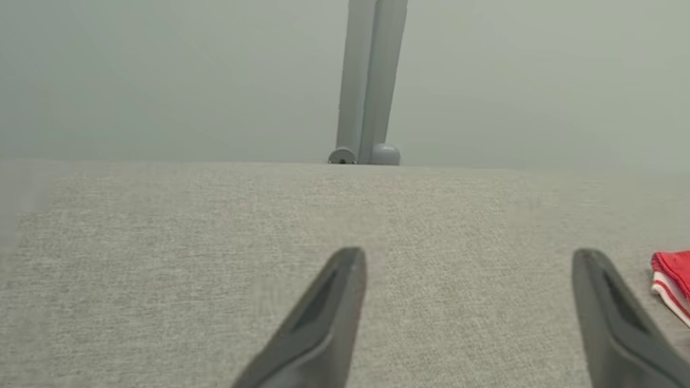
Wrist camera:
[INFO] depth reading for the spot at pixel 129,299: 22.3cm
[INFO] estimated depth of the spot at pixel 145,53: 57.8cm
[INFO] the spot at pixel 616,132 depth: 71.7cm
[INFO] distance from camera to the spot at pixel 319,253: 26.2cm
